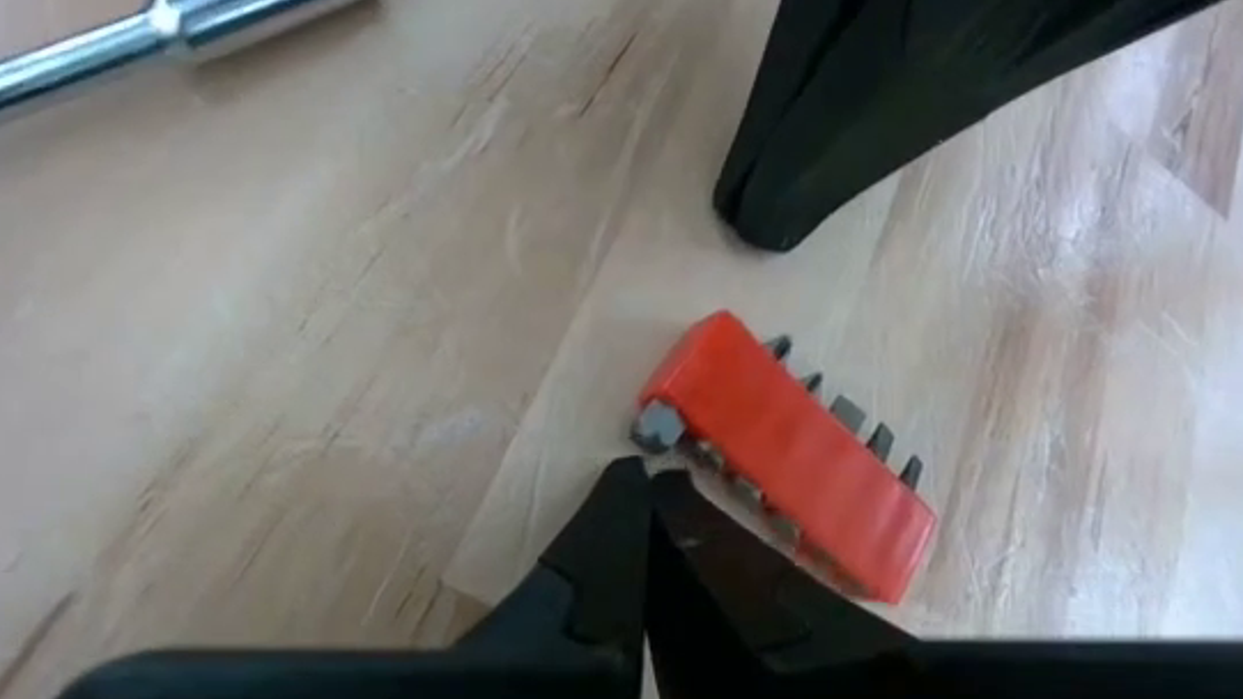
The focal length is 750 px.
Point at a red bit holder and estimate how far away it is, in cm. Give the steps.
Pixel: (791, 456)
Edge pixels: (665, 359), (927, 546)
Size in pixels = √((927 − 665)² + (546 − 359)²) = 322 px
True size ≈ 5.2 cm
Depth = focal length × true size ÷ size in pixels = 750 × 5.2 ÷ 322 = 12.1 cm
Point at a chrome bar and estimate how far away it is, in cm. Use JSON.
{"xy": [116, 44], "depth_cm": 9.3}
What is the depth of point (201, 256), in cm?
9.9
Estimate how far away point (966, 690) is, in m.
0.035
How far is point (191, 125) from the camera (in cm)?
10.1
